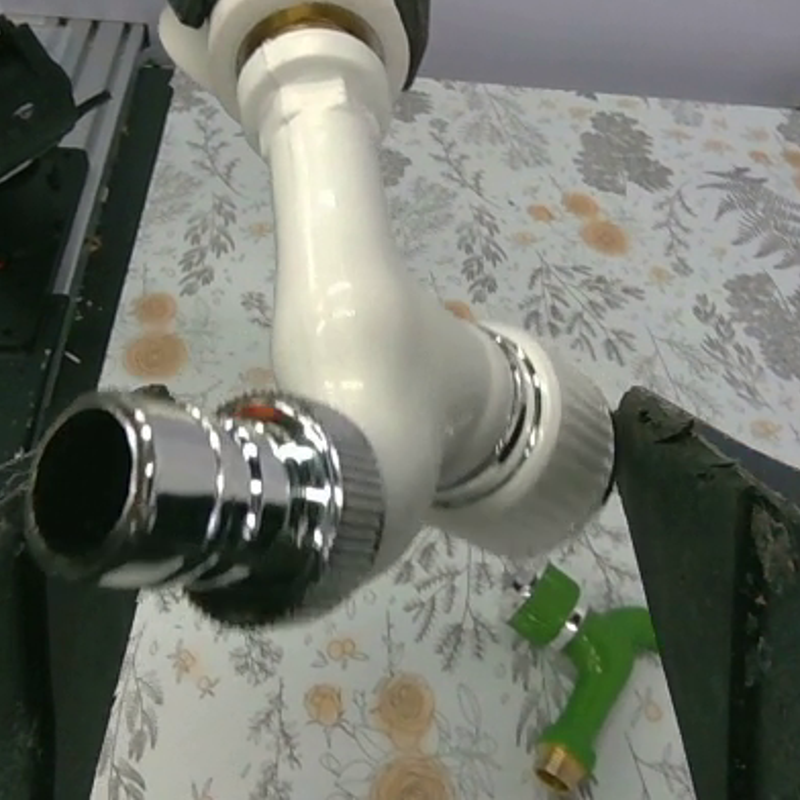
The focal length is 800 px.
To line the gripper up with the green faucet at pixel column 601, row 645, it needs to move 10.0 cm to the right.
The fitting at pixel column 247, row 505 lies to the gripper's left.
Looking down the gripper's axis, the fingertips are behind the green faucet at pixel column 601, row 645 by 3.7 cm.
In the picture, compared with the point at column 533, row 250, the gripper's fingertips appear lower.
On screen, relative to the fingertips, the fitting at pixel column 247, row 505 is lower.
